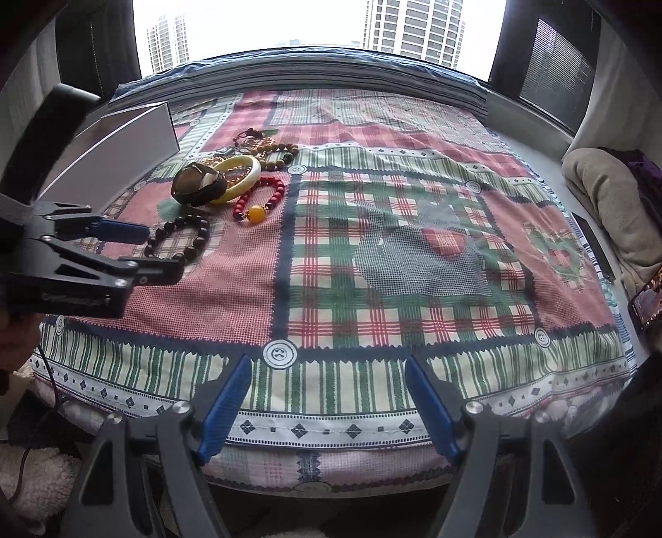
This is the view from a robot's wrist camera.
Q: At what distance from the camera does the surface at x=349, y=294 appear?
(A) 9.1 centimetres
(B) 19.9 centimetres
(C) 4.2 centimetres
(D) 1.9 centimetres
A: (B)
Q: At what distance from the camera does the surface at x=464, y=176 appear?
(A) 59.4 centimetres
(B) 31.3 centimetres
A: (B)
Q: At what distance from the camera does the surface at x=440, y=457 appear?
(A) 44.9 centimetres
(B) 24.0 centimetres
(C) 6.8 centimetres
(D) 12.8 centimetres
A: (D)
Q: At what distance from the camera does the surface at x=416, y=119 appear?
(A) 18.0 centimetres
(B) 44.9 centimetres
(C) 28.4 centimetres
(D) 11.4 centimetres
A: (B)
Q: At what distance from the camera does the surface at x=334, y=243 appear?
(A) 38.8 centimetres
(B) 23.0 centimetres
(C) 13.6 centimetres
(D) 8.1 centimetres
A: (B)
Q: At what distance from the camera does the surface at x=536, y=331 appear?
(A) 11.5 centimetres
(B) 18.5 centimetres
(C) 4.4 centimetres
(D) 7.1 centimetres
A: (B)
